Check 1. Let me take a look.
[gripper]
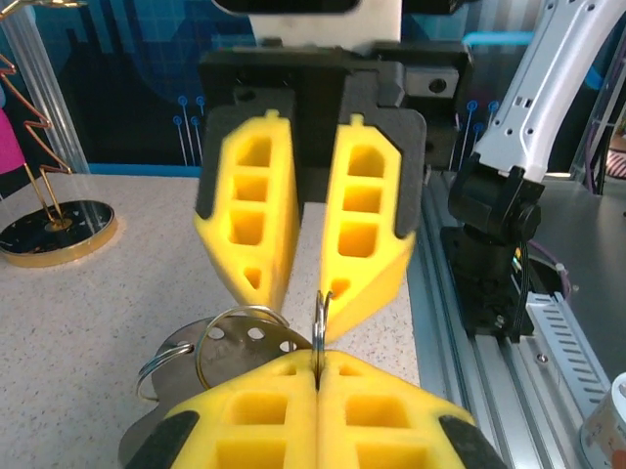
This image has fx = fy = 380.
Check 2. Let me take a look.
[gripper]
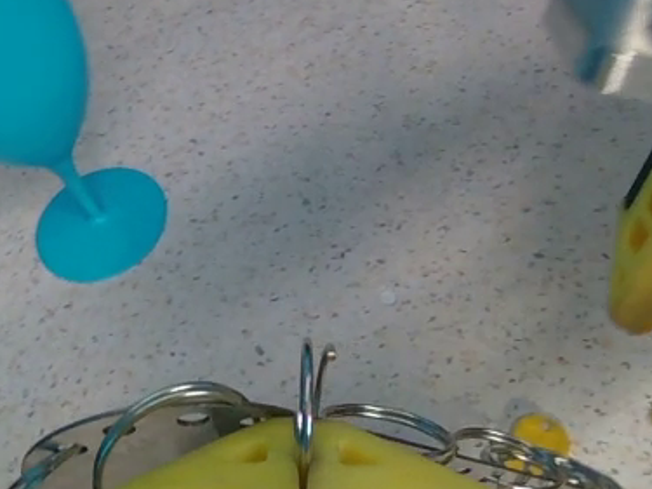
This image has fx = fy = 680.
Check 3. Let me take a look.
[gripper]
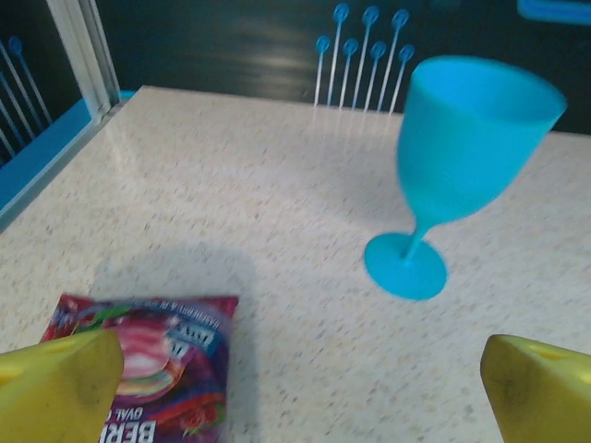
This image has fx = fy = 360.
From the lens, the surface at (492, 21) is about 0.437 metres away.
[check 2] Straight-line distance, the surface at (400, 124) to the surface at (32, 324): 0.222 metres.
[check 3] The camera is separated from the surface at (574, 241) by 0.359 metres.
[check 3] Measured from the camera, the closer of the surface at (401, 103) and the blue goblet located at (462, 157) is the blue goblet located at (462, 157).
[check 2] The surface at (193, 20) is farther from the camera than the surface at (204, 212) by 0.094 metres.
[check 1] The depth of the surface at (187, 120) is 0.753 metres.
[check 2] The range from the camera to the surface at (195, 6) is 0.464 metres.
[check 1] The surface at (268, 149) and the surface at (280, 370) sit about 0.068 metres from each other.
